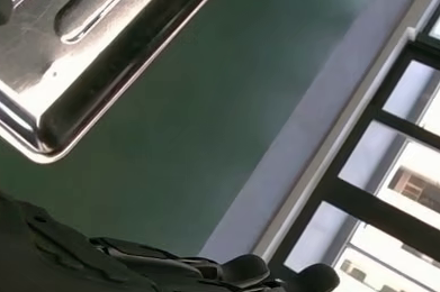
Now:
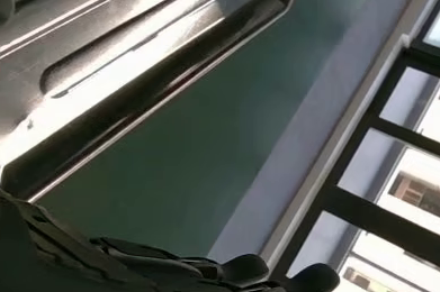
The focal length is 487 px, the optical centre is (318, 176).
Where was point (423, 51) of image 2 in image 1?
[429, 44]
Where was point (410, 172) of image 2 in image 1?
[410, 166]
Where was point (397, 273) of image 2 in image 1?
[394, 266]
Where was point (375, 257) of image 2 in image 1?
[372, 250]
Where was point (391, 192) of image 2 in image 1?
[390, 186]
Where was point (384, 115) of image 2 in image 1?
[387, 107]
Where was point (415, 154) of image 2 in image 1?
[417, 148]
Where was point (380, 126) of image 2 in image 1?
[383, 118]
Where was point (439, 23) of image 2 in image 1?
out of view
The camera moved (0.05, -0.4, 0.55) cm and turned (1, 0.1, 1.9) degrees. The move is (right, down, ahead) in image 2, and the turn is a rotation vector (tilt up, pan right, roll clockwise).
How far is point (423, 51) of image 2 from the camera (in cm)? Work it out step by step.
Match in image 1: (429, 44)
Lens distortion: small
With the camera's turn undone = (429, 44) rotated by (-1, -0.1, -1.9) degrees = (423, 50)
Disparity in y = 50 - 51 = -1 px, too small to triangulate
Depth: about 309.7 cm
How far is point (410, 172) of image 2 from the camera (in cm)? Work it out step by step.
Match in image 1: (410, 166)
Lens distortion: small
With the camera's turn undone = (410, 166) rotated by (-1, -0.1, -1.9) degrees = (409, 171)
Disparity in x = 409 - 410 = -1 px, too small to triangulate
Depth: about 285.6 cm
